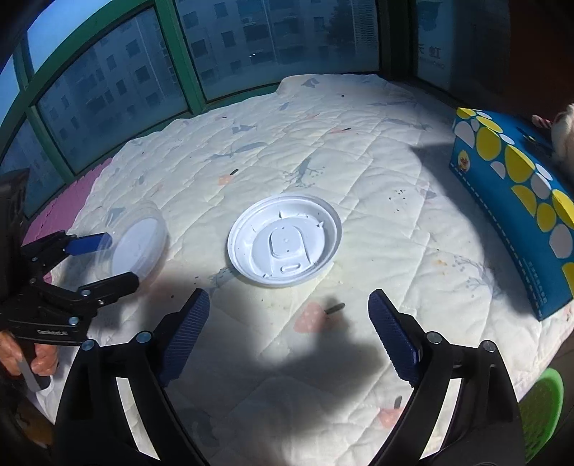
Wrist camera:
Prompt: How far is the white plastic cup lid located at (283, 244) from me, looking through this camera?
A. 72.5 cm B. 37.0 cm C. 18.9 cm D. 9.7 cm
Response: C

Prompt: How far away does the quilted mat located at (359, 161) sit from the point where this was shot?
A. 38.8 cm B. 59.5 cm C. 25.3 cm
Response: C

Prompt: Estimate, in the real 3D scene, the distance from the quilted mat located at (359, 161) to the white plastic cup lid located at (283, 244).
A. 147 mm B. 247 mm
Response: A

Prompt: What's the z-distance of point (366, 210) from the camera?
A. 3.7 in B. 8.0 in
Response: B

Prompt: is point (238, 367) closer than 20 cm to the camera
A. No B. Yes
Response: B

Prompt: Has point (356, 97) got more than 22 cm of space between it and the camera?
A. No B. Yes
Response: B

